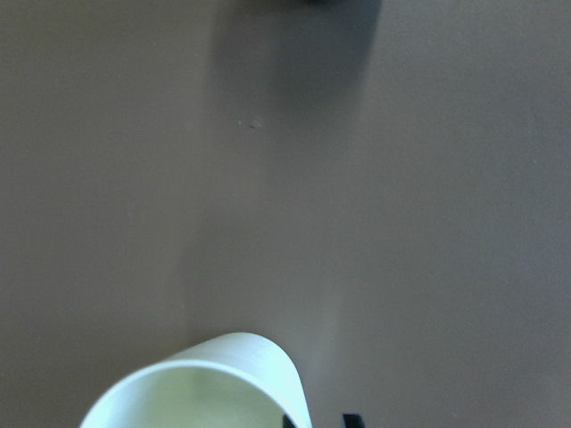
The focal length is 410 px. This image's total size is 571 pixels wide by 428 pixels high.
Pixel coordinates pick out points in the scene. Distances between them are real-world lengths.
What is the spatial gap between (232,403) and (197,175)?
0.372 ft

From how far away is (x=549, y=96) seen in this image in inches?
7.02

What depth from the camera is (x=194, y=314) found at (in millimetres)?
209

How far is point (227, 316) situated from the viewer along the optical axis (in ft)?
0.68

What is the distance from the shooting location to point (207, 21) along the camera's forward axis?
20.5 cm

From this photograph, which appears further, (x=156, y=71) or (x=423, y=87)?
(x=156, y=71)

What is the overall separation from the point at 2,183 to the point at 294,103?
16.8 cm

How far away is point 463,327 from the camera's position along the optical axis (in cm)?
18.6

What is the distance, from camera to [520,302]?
182mm

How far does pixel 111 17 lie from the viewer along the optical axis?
214 mm

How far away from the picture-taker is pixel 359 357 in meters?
0.19

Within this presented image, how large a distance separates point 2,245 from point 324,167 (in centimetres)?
18.3

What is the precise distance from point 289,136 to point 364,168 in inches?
1.53

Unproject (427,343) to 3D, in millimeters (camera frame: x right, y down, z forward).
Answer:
(65, 60, 189)

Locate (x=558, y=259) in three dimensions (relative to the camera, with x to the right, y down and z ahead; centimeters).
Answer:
(11.8, 2.1, 17.9)

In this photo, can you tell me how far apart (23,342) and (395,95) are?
235 mm

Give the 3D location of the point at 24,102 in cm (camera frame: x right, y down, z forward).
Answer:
(-14.3, -6.0, 22.4)

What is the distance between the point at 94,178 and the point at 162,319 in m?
0.08

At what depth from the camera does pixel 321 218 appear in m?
0.20

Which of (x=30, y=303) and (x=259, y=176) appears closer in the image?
(x=259, y=176)

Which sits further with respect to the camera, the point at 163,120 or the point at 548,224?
the point at 163,120
